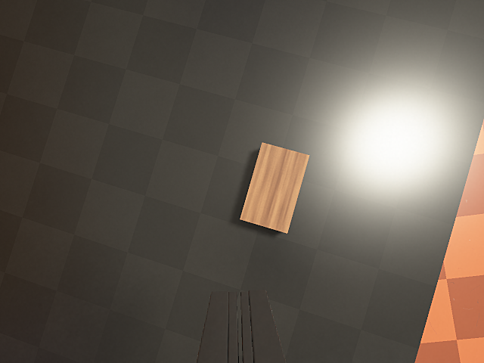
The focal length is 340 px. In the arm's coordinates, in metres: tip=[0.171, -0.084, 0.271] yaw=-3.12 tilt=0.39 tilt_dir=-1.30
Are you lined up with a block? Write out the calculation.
Block: at (274, 187)
Spot straight below the gripper: (260, 239)
Offset right in the picture ≈ 0.012 m
Offset up in the picture ≈ 0.039 m
Picture right, in the arm's axes = (cos(yaw), sin(yaw)) = (cos(-3.12), sin(-3.12)) = (-1.000, -0.022)
Picture up, in the arm's axes = (-sin(yaw), cos(yaw)) = (0.022, -1.000)
Move = offset right × picture right + offset up × picture up = 0.012 × (-1.000, -0.022) + 0.039 × (0.022, -1.000) = (-0.011, -0.039) m
Goal = tip + move = (0.171, -0.084) + (-0.011, -0.039) = (0.160, -0.123) m
Length of the move = √((-0.011)² + (-0.039)²) = 0.041 m
Lined up (within 0.02 m)? 0.041 ≥ 0.02, so no
